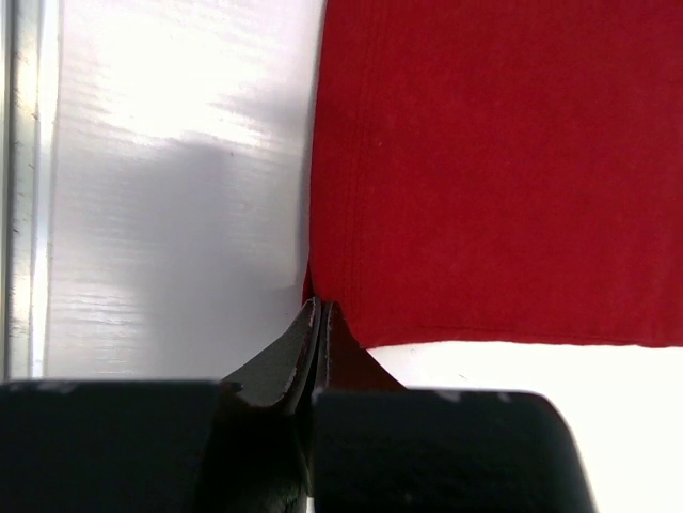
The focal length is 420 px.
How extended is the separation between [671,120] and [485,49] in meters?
0.12

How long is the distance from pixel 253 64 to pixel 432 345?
0.443 feet

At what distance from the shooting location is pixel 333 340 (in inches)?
4.00

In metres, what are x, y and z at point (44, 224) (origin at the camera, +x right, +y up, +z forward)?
(-0.095, 0.011, 0.132)

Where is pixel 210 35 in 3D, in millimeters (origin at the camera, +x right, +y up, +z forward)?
(-42, 73, 135)

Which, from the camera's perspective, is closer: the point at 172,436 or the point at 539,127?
the point at 172,436

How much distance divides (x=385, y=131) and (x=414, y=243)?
46 millimetres

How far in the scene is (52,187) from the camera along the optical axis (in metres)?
0.13

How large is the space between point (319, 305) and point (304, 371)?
2.10 inches

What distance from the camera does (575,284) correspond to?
0.674 ft

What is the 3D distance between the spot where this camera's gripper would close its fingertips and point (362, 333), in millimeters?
30

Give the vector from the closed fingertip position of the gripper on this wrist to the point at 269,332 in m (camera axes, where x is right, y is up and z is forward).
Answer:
(-0.022, -0.011, 0.014)

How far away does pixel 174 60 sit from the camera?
0.439ft

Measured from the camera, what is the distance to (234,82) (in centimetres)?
14.1

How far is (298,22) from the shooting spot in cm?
14.3

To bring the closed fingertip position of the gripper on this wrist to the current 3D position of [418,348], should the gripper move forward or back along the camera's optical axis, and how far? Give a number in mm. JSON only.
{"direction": "forward", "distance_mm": 37}

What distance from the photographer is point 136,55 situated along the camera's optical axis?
130 millimetres

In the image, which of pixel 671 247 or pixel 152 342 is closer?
pixel 152 342

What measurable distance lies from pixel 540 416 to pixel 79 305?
150mm

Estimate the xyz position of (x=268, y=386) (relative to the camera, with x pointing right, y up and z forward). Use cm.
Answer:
(-1.3, -2.2, 7.4)

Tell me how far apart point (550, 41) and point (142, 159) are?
0.17m

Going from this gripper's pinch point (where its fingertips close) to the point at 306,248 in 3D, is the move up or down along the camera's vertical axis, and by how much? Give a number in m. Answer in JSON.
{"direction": "up", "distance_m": 0.022}

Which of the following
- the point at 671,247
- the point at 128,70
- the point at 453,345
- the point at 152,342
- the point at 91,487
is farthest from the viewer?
the point at 671,247

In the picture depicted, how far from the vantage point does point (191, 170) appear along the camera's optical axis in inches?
5.61

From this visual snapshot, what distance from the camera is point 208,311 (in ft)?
0.51

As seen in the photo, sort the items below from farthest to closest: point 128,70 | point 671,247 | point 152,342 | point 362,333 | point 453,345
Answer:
point 671,247
point 453,345
point 362,333
point 152,342
point 128,70

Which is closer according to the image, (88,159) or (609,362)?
(88,159)
